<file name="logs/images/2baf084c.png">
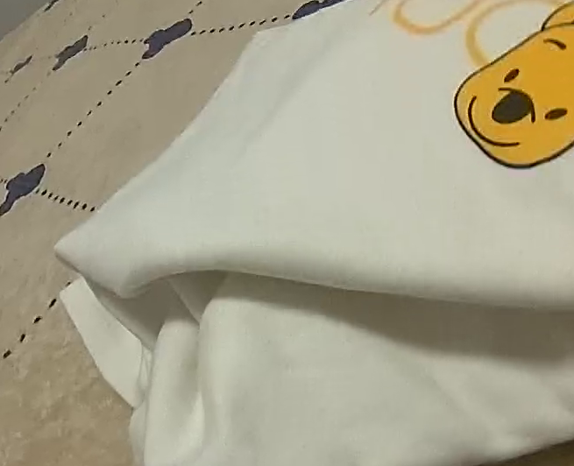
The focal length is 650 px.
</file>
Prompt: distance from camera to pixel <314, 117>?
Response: 19.8 cm

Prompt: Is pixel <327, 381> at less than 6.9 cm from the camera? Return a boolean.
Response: false

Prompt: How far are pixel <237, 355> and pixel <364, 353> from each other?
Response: 3.1 cm

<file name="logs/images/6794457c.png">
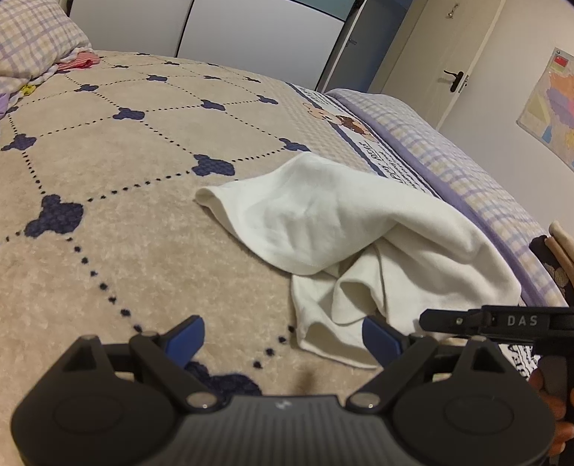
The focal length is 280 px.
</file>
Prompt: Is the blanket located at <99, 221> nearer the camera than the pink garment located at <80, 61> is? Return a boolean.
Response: true

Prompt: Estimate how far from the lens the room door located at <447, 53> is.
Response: 154.6 cm

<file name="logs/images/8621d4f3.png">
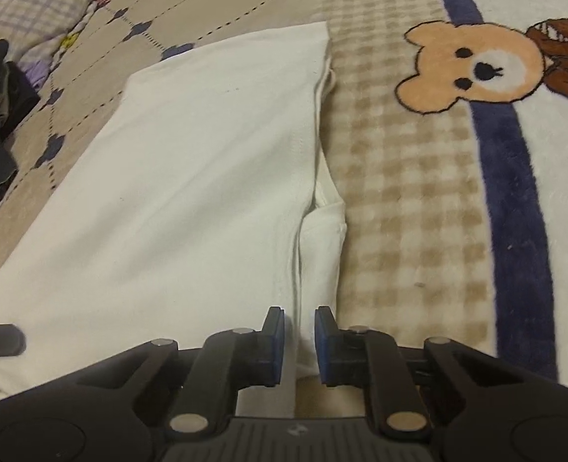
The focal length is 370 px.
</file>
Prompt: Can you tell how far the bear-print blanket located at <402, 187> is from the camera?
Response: 21.7 cm

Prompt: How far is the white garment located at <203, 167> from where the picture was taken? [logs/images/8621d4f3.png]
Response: 20.8 cm

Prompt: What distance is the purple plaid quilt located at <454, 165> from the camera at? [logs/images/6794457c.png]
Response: 69.0 cm

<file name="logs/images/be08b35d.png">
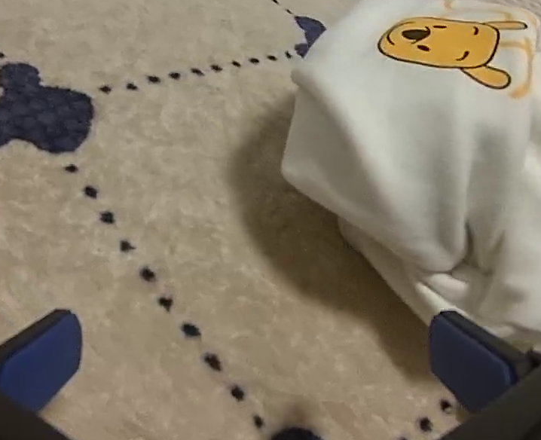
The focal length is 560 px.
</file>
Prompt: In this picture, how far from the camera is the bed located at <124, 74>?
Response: 28.4 cm

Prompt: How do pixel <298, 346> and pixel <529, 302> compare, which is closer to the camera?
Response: pixel <529, 302>

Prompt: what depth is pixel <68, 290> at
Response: 20.1 cm

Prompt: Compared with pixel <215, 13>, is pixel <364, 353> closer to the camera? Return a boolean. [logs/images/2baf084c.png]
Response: true

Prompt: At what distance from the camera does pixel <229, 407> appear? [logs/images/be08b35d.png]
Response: 19.7 cm

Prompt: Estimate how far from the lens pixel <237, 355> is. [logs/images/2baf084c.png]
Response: 15.7 cm

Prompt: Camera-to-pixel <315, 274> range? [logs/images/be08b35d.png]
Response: 24.6 cm

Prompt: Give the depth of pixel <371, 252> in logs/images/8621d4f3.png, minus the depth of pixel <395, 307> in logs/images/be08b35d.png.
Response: -4.7 cm

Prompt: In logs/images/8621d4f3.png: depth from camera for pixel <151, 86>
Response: 30.1 cm

